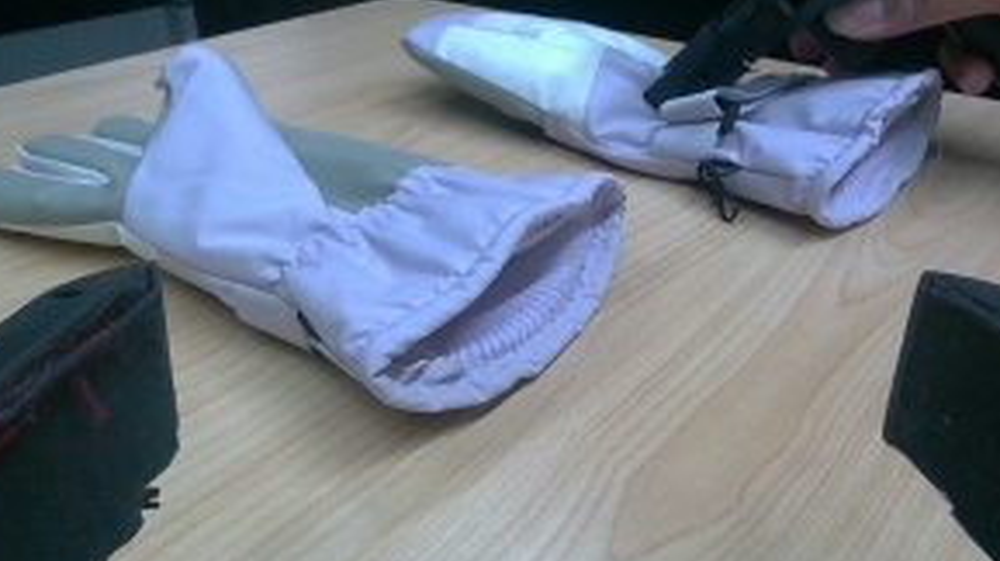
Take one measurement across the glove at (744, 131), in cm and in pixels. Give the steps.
Real size ≈ 19.1 cm
Endpoints: (475, 95), (920, 156)
Size in the image = √((920 − 475)² + (156 − 95)²) = 449 px
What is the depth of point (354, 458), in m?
0.183
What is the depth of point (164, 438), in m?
0.088
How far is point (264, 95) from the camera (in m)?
0.431
